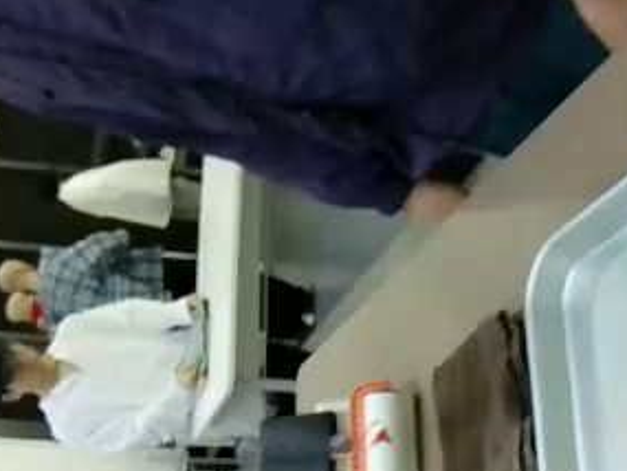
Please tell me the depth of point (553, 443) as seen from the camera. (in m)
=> 0.550 meters
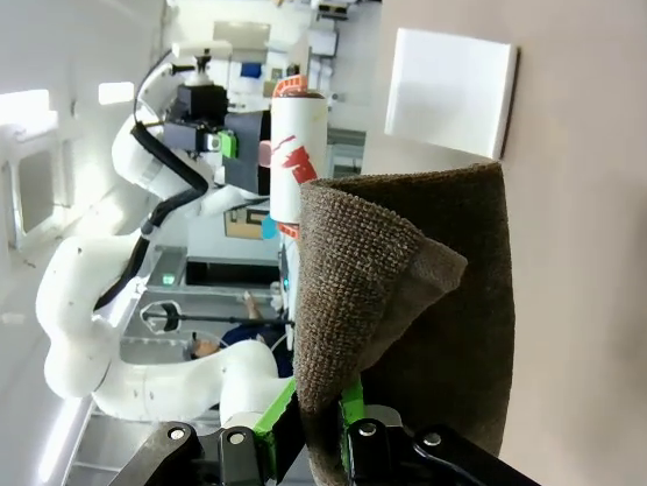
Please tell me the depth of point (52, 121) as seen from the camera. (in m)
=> 2.558 meters
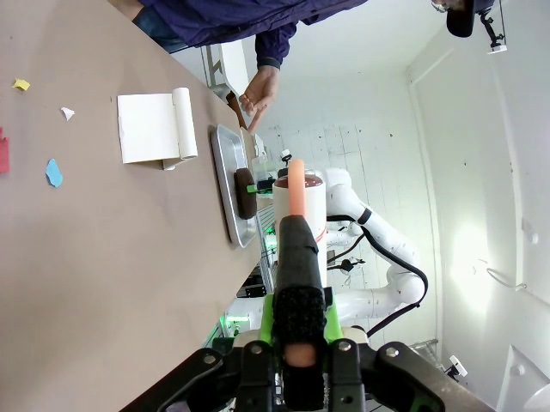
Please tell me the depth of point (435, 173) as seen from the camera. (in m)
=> 3.336 meters
